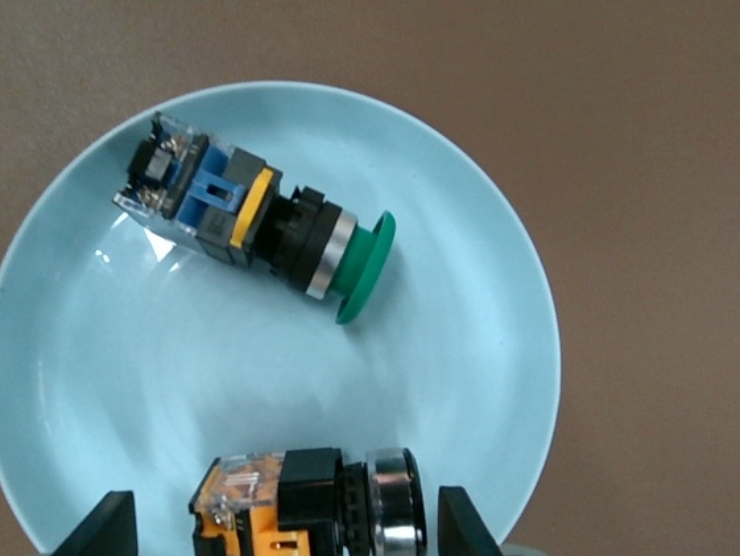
Operator: left or right of the jaws: the green cap at column 362, row 266
a) left b) right
Robot: b)
Operator: How should I move — left/right, up/down — so the gripper aims at the light blue plate at column 92, row 379?
a) right by 7 centimeters, down by 4 centimeters b) left by 7 centimeters, down by 4 centimeters c) left by 7 centimeters, up by 4 centimeters d) right by 7 centimeters, up by 4 centimeters
Robot: c)
Operator: how far the orange switch at column 297, row 521 from gripper fingers
a) 3 centimeters b) 2 centimeters
Robot: b)
Operator: Would the light blue plate at column 92, row 379 remain out ahead of the end effector after it moves 3 centimeters forward?
a) Yes b) No
Robot: b)
